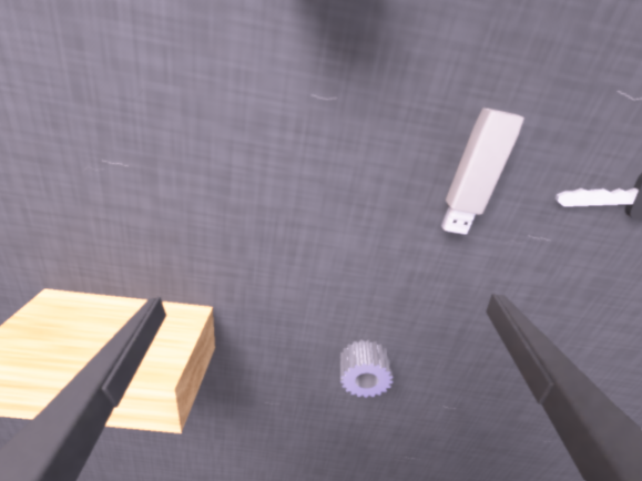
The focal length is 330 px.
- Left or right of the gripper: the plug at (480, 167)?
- Right
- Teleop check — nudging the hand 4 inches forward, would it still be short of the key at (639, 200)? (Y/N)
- N
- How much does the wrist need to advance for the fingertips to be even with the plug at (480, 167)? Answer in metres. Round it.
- 0.04 metres
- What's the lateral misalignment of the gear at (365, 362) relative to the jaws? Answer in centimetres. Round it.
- Right 2 centimetres
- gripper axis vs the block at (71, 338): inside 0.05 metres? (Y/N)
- N
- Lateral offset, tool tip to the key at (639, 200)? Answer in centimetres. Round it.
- Right 12 centimetres
